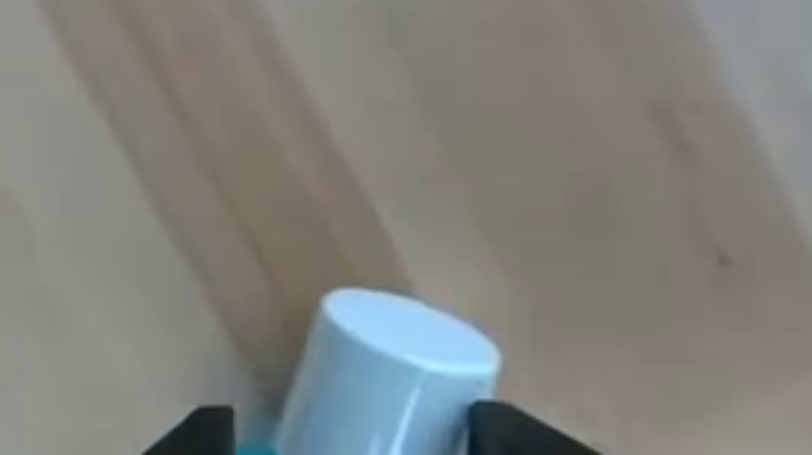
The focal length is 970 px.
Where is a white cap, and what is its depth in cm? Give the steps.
Position in the image: (397, 367)
Edge pixels: (296, 373), (463, 432)
Apparent size = sqrt((463 - 296)^2 + (432 - 373)^2) = 177 px
Physical size: about 2.1 cm
Distance = focal length * physical size / apparent size = 970 * 2.1 / 177 = 11.5 cm
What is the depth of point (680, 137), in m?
0.111
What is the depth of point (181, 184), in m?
0.126
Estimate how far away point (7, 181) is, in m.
0.131
